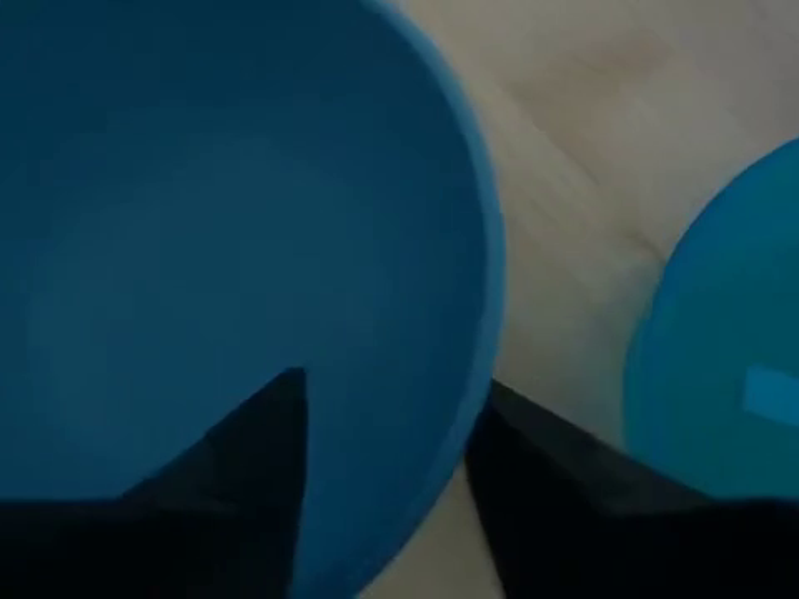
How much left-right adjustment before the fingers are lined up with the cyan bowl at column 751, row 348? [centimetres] Right 10 centimetres
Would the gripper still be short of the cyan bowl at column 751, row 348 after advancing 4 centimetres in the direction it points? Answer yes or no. No
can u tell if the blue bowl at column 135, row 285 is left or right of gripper Left
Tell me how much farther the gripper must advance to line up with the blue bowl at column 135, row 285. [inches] 2 inches
